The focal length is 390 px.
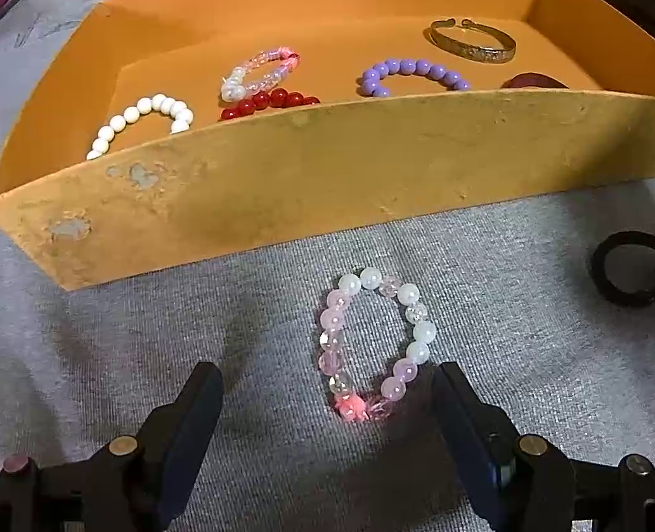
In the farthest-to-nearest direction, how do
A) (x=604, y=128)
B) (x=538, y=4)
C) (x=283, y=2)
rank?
(x=538, y=4) → (x=283, y=2) → (x=604, y=128)

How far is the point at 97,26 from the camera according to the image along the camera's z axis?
18.8cm

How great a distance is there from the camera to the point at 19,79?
266mm

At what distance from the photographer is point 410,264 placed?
0.145m

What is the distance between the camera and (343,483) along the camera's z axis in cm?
10.7

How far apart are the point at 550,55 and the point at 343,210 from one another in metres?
0.238

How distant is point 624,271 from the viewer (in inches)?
5.49

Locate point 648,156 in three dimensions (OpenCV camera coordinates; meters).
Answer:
(0.172, -0.059, 0.149)

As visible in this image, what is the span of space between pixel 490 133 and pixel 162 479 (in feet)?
0.450

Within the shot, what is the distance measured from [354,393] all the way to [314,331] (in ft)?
0.087

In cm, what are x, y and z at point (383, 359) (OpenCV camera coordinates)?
(1.9, 3.2, 12.8)

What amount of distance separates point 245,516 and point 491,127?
0.150m

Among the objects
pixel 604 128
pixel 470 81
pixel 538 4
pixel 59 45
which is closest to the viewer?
pixel 604 128

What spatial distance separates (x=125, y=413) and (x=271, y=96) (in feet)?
0.519

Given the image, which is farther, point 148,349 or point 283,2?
point 283,2

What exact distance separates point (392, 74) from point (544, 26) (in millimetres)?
196

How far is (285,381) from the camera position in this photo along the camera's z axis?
0.411 feet

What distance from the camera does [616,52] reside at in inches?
7.73

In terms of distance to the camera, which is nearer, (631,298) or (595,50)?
(631,298)

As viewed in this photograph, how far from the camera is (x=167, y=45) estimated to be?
0.237 metres

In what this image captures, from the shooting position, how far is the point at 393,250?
0.148 meters

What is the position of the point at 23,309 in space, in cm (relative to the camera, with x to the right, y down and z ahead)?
(-14.4, 2.0, 14.3)

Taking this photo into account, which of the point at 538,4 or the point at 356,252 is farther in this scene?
the point at 538,4
